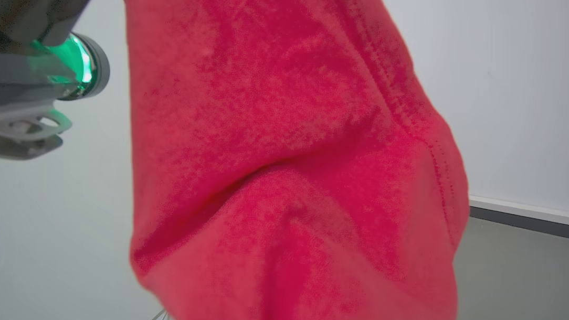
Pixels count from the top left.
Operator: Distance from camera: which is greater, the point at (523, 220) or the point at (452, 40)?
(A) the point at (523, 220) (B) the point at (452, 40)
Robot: A
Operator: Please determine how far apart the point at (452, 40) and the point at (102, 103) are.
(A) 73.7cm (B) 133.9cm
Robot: A
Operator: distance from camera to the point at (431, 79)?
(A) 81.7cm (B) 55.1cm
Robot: B
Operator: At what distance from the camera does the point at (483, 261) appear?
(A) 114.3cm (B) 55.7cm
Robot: B
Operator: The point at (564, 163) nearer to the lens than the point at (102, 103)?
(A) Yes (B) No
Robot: A
